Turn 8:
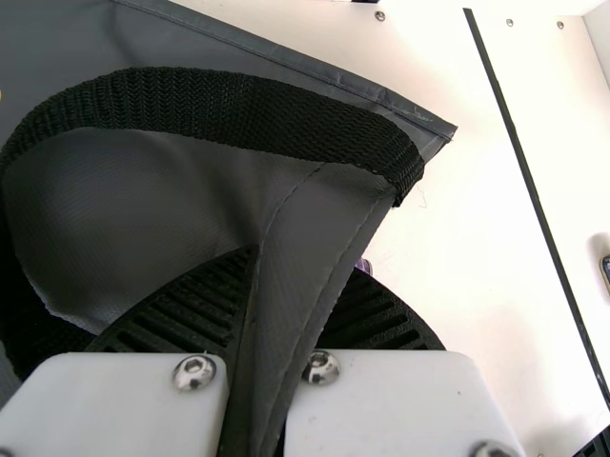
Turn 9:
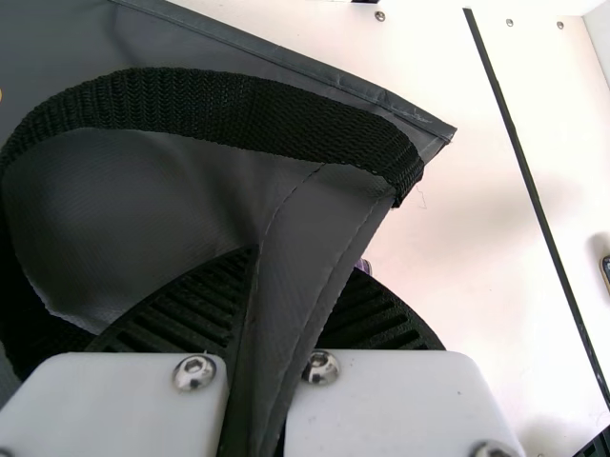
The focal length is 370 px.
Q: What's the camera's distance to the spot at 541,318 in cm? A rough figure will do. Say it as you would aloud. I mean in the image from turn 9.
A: Forty-seven centimetres.
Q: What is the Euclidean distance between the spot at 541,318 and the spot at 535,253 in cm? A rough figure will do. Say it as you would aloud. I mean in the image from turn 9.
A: Eight centimetres.
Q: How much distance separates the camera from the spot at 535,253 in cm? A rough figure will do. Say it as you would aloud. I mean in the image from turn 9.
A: Forty-nine centimetres.
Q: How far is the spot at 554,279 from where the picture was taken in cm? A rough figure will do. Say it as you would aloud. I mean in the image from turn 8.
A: Fifty centimetres.
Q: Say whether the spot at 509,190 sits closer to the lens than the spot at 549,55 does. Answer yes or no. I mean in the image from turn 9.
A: Yes.
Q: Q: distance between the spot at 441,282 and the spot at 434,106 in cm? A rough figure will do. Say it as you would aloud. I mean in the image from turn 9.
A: Twenty-two centimetres.
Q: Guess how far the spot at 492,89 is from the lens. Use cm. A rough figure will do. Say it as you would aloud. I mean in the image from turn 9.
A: Fifty-two centimetres.
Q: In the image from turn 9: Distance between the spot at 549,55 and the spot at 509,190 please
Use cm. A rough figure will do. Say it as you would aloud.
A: Twenty-eight centimetres.
